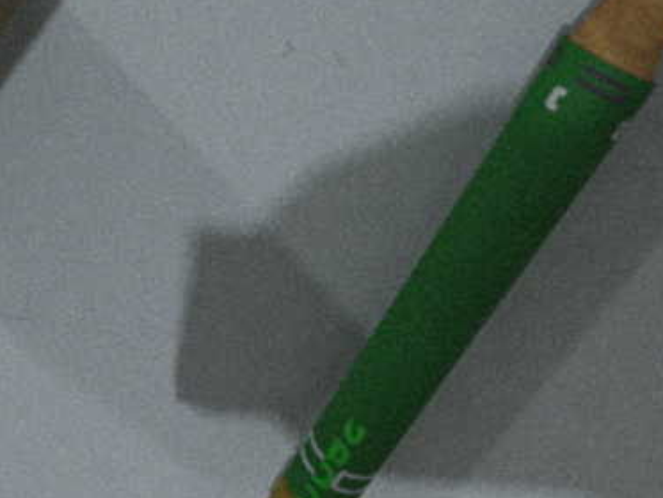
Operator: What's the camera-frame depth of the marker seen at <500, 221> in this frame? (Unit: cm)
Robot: Roughly 9.2 cm.
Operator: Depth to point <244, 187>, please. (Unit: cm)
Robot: Roughly 10.2 cm.
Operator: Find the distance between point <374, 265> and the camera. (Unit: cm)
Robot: Roughly 10.6 cm.
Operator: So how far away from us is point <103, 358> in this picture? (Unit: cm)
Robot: Roughly 11.3 cm.
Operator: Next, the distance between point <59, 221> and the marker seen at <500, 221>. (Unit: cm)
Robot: Roughly 5.6 cm.
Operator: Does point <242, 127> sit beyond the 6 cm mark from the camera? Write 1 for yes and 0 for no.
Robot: 1
